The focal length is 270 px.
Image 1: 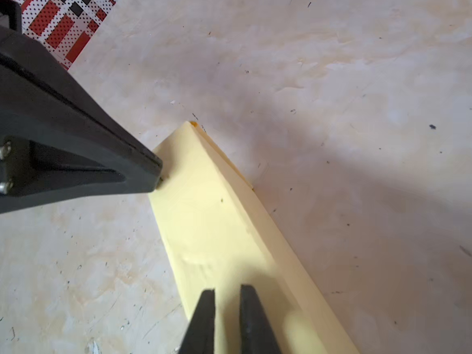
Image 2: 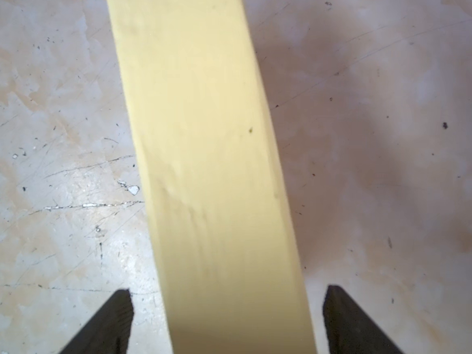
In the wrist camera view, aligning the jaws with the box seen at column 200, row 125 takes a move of 0.2 inches to the left and 2.3 inches up.
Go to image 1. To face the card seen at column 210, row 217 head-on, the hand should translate 0.2 inches to the left and 0.3 inches up.
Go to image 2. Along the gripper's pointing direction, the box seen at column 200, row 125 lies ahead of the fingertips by 0.5 inches.
